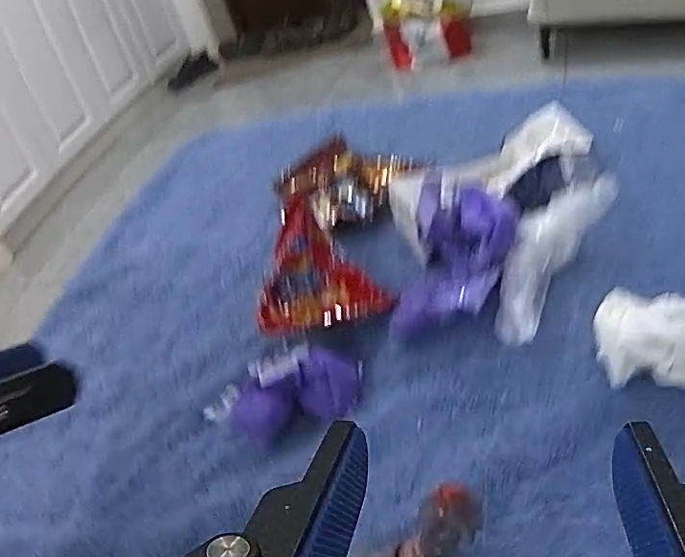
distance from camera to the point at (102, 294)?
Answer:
Roughly 0.471 m.
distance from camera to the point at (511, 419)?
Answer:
Roughly 0.253 m.
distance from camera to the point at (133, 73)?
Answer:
Roughly 2.459 m.
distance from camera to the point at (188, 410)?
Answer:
Roughly 0.336 m.
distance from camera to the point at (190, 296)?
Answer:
Roughly 0.422 m.
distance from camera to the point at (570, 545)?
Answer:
Roughly 0.200 m.
